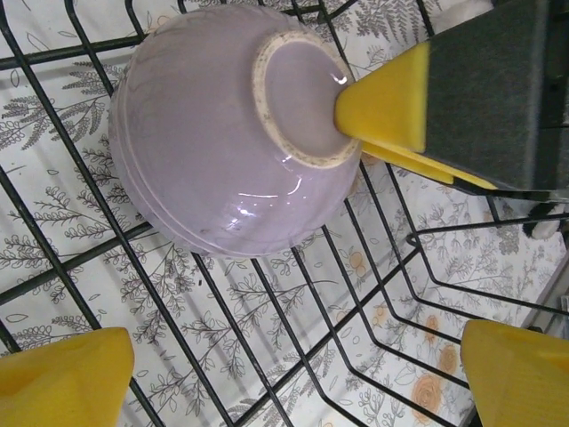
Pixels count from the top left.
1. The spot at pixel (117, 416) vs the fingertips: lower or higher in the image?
lower
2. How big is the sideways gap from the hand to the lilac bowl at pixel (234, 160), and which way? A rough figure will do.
2 cm left
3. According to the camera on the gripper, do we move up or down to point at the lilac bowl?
up
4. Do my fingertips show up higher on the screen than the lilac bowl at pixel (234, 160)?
no
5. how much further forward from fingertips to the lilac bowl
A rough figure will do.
4 cm
